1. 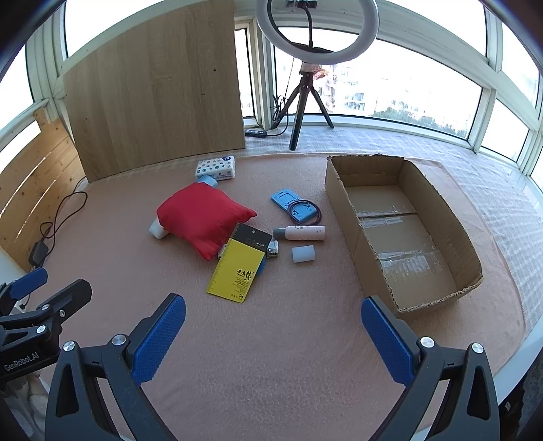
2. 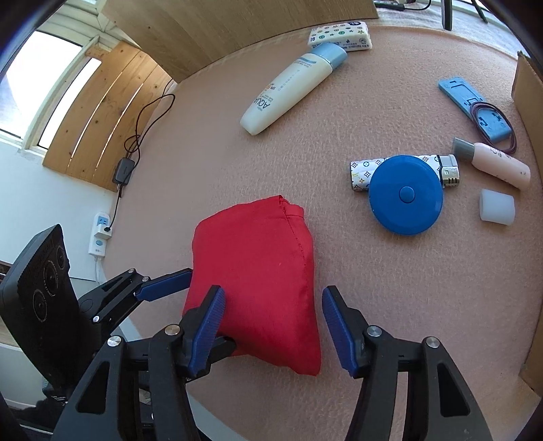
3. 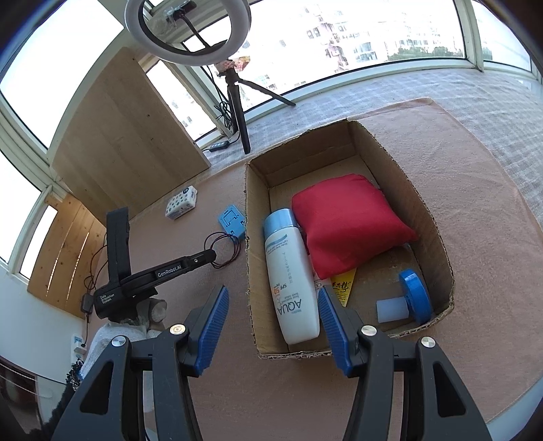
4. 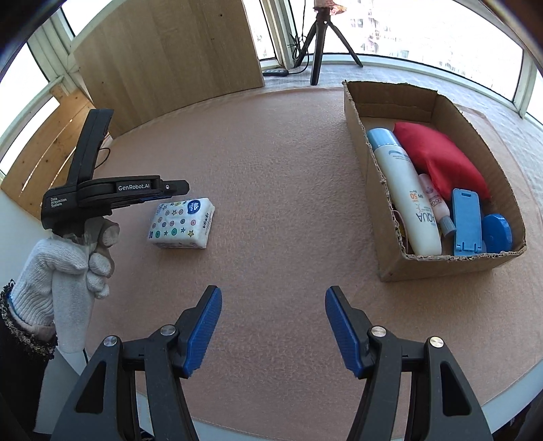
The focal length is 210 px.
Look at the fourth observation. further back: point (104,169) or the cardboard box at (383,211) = Point (104,169).
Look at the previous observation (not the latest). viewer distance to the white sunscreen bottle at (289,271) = 19 cm.
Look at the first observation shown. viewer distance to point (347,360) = 18 cm.
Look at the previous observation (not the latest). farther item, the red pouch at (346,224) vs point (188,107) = Point (188,107).
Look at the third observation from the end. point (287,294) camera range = 11 cm.
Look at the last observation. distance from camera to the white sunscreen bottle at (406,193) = 15 cm.
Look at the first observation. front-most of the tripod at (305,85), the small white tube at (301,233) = The small white tube.
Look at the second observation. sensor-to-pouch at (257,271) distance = 12 cm.
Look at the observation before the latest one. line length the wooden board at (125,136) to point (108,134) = 7 cm.
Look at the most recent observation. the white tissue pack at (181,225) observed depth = 21 cm.
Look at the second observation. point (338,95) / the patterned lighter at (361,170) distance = 10 cm.
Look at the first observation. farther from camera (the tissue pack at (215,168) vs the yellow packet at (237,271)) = The tissue pack.
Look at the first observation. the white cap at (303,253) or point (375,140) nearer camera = The white cap at (303,253).
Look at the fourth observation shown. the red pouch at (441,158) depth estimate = 14 cm.
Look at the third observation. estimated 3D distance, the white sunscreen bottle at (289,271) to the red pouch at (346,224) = 7 cm.
